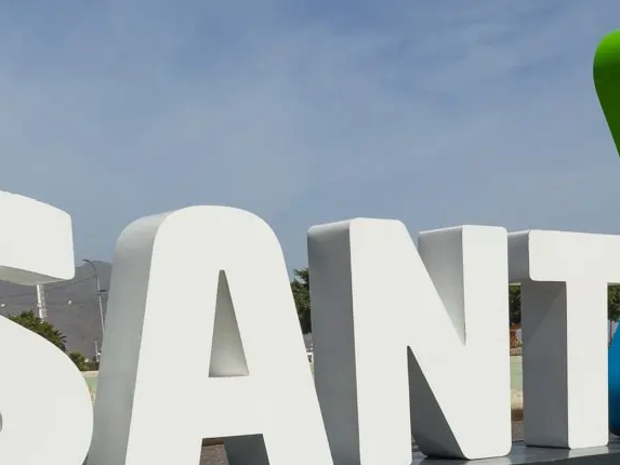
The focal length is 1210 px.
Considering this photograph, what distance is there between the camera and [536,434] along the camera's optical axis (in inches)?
290

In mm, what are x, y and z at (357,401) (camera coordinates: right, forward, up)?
(251, 6343, -886)

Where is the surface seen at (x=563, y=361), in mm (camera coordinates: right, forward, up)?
(1520, 7161, -780)

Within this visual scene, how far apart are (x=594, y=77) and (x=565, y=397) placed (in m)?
2.34

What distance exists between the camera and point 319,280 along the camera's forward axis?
6564 mm

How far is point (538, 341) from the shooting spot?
7.33 m

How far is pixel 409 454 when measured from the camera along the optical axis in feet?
21.5

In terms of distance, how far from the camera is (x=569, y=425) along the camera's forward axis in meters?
7.11

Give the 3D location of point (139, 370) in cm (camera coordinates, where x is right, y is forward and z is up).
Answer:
(-78, 571, -64)

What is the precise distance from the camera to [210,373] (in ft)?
21.2

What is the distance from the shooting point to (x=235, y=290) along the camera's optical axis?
19.8 feet

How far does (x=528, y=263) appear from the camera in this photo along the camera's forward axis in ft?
22.8

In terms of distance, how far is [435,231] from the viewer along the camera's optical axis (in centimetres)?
697

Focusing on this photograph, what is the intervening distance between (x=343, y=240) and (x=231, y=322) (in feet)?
2.39

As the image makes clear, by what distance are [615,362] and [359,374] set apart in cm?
223
